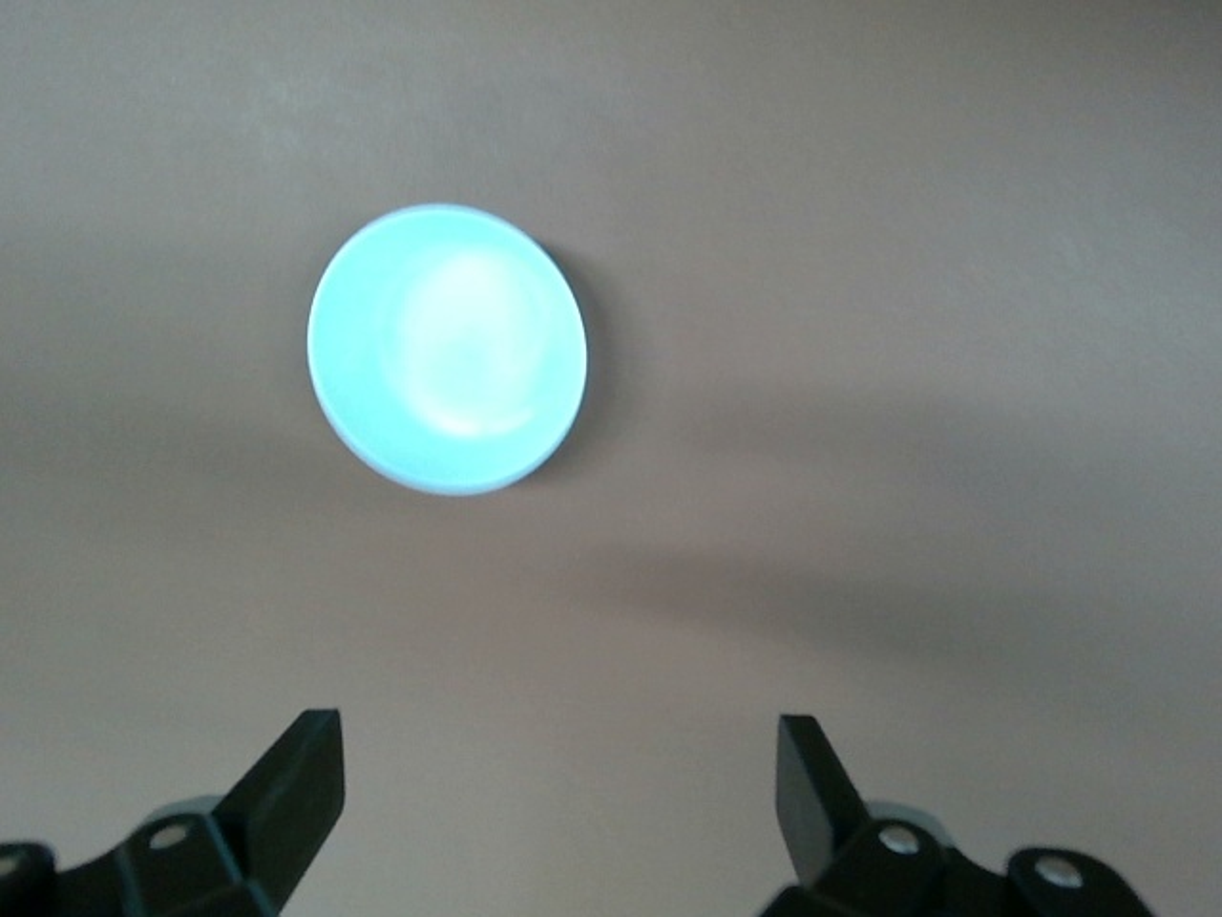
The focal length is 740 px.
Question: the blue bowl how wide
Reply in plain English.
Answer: Approximately 12 centimeters.

